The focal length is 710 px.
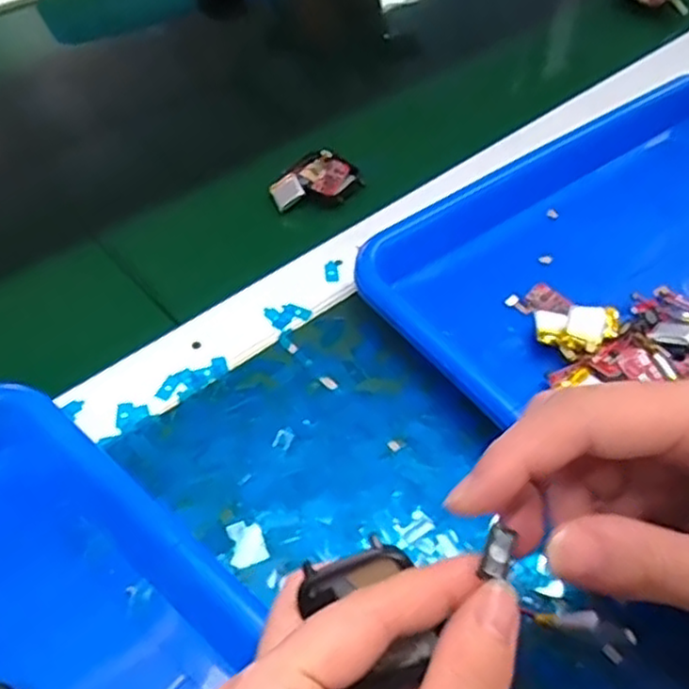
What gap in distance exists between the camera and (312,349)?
1.238ft

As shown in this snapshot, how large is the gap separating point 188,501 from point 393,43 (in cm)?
121.2

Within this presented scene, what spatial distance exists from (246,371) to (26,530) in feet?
0.407

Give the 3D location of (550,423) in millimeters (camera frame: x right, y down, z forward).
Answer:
(57, 22, 198)

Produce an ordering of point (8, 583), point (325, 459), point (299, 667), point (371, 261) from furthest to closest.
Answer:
point (371, 261) > point (325, 459) > point (8, 583) > point (299, 667)

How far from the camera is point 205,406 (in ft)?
1.156

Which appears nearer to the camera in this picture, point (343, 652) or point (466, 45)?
point (343, 652)

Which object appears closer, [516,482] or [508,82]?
[516,482]

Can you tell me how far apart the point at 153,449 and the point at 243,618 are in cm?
10.2

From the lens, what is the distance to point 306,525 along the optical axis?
313 mm

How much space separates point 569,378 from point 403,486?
97mm

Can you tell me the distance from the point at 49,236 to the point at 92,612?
271.8 cm

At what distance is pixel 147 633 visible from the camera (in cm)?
28.0

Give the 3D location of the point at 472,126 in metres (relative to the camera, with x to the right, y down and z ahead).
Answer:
(0.254, -0.431, 1.410)

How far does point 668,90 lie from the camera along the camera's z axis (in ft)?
1.628

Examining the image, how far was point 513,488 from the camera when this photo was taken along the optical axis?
0.649ft

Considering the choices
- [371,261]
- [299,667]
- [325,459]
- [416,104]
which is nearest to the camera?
[299,667]

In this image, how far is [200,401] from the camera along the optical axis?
1.160 ft

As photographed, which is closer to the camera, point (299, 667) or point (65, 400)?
point (299, 667)

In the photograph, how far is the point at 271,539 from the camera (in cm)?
30.9

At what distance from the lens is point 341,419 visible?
349 mm

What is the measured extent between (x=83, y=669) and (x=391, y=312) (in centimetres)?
20.4

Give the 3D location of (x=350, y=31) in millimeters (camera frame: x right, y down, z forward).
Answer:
(12, -589, 1342)
